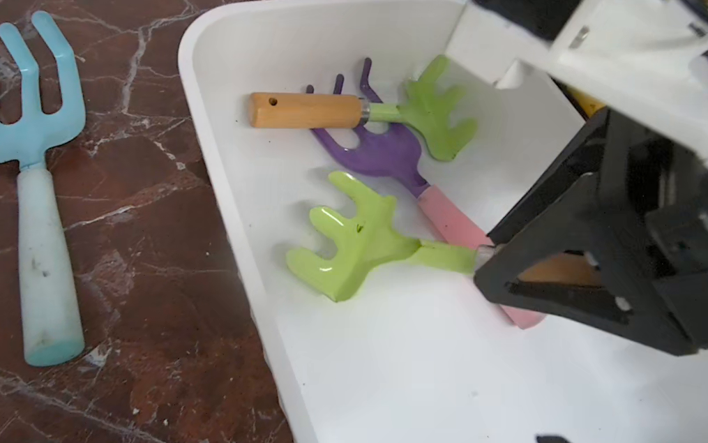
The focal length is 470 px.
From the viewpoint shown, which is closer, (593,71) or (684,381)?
(593,71)

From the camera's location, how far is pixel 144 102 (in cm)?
30.9

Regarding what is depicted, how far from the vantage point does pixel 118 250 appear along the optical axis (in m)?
0.255

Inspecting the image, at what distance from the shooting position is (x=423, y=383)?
0.916ft

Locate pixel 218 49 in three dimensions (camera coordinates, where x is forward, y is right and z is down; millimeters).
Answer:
(276, -84, -99)

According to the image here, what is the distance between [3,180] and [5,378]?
4.28 inches

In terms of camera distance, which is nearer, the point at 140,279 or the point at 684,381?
the point at 140,279

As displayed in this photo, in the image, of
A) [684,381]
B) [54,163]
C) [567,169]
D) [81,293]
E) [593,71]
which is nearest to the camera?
[593,71]

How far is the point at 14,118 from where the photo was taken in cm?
27.0

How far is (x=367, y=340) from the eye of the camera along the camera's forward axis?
279mm

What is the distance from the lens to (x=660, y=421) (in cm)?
31.1

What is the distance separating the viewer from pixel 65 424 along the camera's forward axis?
0.688 feet

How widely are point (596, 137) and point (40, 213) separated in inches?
10.49

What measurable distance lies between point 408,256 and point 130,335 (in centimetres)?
15.8

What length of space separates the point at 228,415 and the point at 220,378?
1.8 centimetres

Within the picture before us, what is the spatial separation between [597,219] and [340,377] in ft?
0.504

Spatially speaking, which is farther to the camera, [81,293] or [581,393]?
[581,393]

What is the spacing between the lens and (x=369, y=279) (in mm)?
299

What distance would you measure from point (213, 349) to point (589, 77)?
0.206 meters

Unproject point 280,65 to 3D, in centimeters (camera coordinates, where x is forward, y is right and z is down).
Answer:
(31.6, -5.2, -10.2)

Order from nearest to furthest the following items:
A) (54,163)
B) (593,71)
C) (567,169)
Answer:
(593,71)
(567,169)
(54,163)

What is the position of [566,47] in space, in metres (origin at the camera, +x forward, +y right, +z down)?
(0.154, 0.066, -0.051)

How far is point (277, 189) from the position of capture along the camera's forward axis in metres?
0.308
